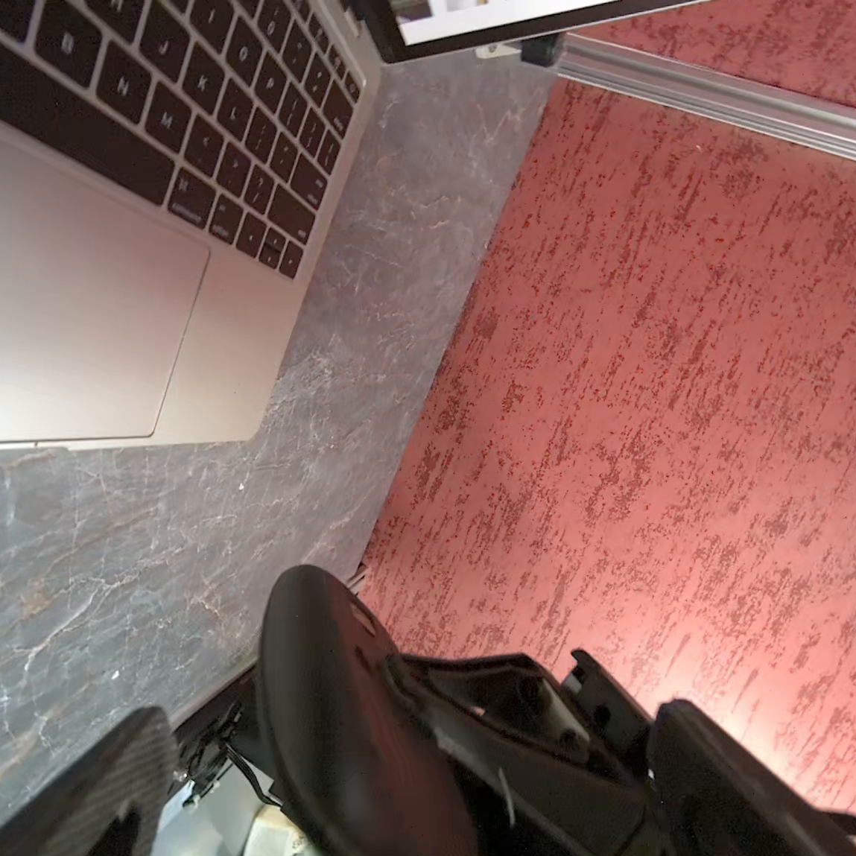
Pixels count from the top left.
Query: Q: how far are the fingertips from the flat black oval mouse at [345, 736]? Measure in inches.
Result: 0.5 in
